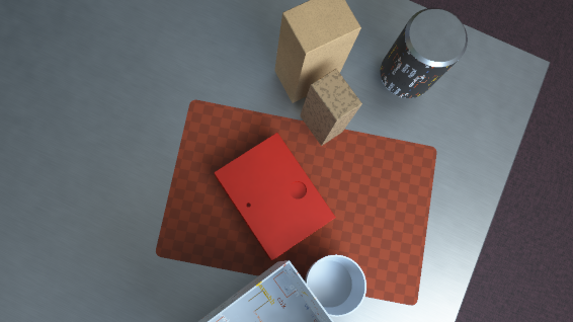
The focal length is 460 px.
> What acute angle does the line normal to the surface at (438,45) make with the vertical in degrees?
0
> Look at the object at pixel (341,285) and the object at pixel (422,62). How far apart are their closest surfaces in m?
0.234
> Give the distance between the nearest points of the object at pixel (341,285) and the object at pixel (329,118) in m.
0.145
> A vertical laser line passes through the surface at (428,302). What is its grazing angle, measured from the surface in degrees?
90
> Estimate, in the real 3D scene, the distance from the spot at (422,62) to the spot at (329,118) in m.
0.126
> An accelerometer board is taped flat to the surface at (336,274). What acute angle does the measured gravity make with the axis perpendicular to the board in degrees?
0
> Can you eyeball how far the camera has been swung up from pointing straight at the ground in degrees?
14
